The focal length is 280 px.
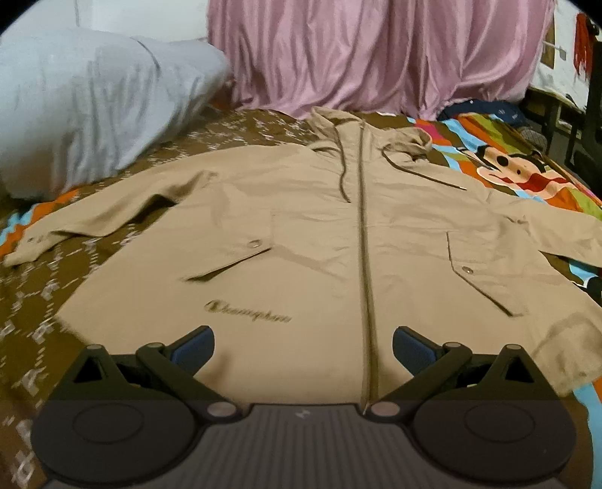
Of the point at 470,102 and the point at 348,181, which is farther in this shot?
the point at 470,102

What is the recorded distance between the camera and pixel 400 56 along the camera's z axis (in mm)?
937

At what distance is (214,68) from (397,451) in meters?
1.023

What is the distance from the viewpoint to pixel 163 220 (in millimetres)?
349

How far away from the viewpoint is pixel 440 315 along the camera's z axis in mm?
234

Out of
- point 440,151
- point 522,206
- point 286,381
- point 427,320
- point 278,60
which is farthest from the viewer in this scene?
point 278,60

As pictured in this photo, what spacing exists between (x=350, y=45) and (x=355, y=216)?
0.887 m

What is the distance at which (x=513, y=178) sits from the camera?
56.6 cm

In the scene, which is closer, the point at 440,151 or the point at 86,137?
the point at 86,137

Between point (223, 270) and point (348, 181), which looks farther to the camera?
point (348, 181)

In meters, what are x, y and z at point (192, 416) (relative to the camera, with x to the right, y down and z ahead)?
(-0.026, 0.036, 0.054)

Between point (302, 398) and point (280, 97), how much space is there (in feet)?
3.623

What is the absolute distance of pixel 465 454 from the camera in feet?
0.128

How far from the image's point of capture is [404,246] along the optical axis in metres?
0.325

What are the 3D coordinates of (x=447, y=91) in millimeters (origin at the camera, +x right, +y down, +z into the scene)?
(678, -812, 1027)

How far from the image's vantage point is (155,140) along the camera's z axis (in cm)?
60.7

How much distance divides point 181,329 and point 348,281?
0.162 metres

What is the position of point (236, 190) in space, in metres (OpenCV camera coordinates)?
(-0.110, -0.114, 0.428)

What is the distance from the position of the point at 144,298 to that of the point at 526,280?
432mm

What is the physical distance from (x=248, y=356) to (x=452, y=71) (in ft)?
4.795

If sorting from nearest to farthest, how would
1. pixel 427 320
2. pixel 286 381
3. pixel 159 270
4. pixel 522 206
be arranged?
pixel 286 381 → pixel 427 320 → pixel 159 270 → pixel 522 206

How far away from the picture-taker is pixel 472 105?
3.351ft

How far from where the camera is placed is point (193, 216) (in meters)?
0.357
